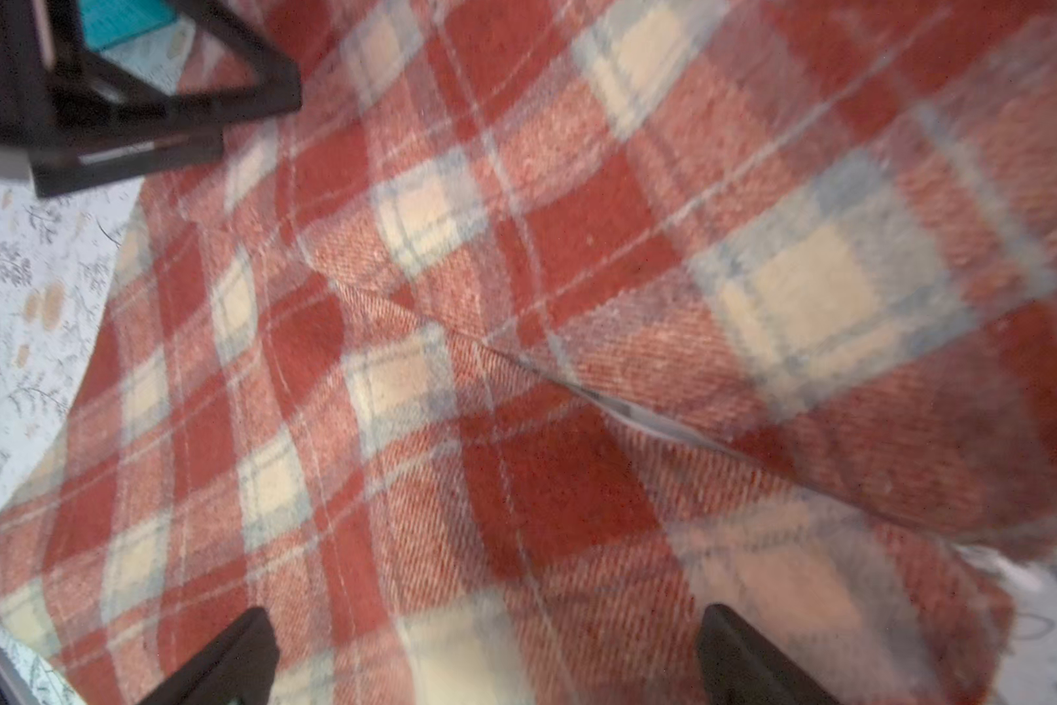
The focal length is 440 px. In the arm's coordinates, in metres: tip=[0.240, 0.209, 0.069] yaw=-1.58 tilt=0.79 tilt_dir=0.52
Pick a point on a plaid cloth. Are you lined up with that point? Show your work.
Plaid cloth: pixel (767, 219)
Going straight down, the gripper lands at: (536, 596)
Error right in the picture ≈ 0.064 m
Error up in the picture ≈ 0.087 m
Picture right, in the arm's axes = (cos(yaw), sin(yaw)) = (cos(-1.58), sin(-1.58)) = (-0.009, -1.000)
Picture up, in the arm's axes = (-sin(yaw), cos(yaw)) = (1.000, -0.009)
Move = error right * picture right + error up * picture up = 0.064 * (-0.009, -1.000) + 0.087 * (1.000, -0.009) = (0.086, -0.065) m
Target = tip + move = (0.240, 0.209) + (0.086, -0.065) = (0.326, 0.144) m
Length of the move = sqrt(0.086^2 + (-0.065)^2) = 0.108 m
Lined up (within 0.02 m)? 0.108 >= 0.02, so no
